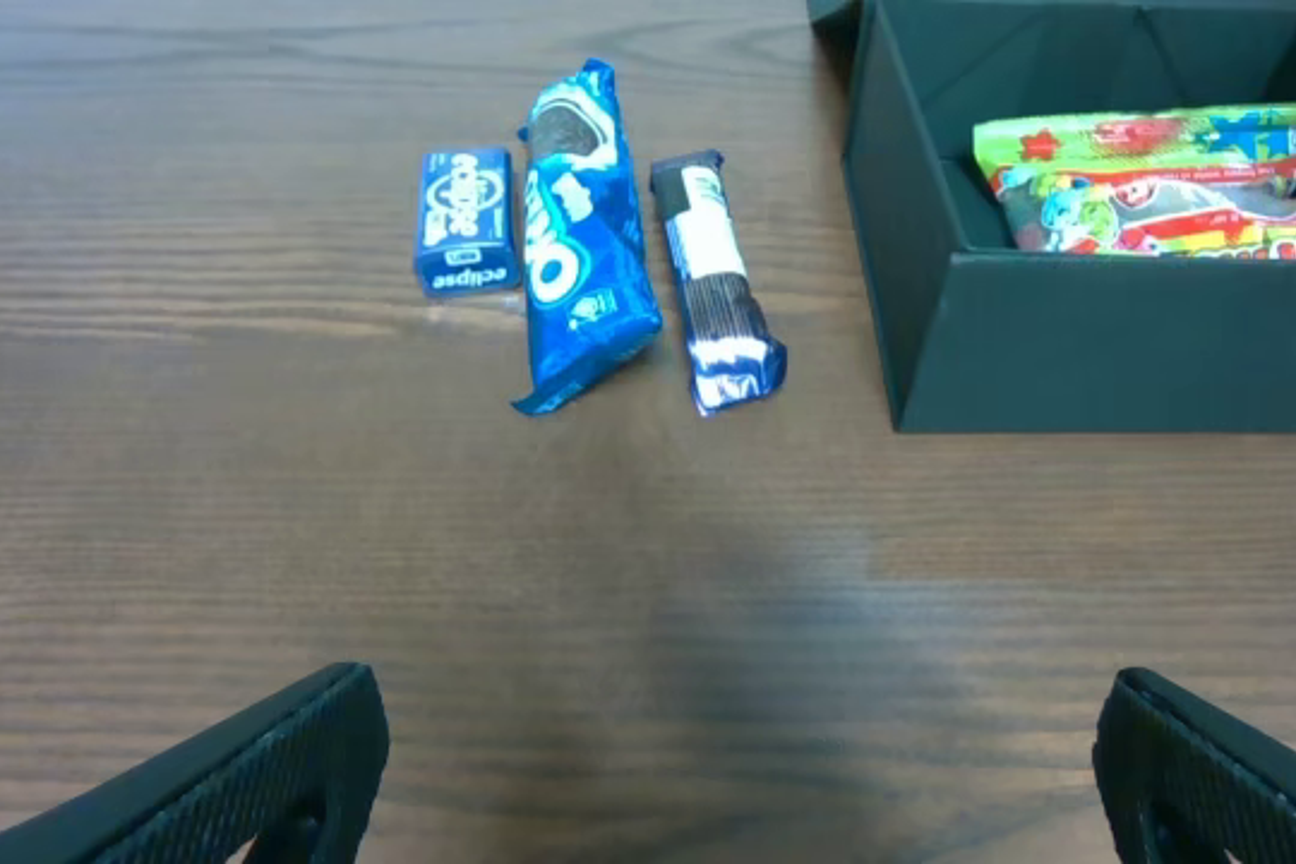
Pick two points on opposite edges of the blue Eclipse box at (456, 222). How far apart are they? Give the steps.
Actual size ≈ 3.6 cm
Edges: (417, 226), (508, 219)
Size in pixels = √((508 - 417)² + (226 - 219)²) = 91 px
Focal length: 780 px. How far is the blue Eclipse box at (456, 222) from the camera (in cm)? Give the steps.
Distance from the camera = focal length × actual size / size in pixels = 780 × 3.6 / 91 = 30.9 cm
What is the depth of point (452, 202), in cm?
32.3
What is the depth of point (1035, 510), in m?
0.26
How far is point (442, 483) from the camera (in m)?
0.26
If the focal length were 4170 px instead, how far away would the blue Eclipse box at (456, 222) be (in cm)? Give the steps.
Distance from the camera = focal length × actual size / size in pixels = 4170 × 3.6 / 91 = 165.0 cm
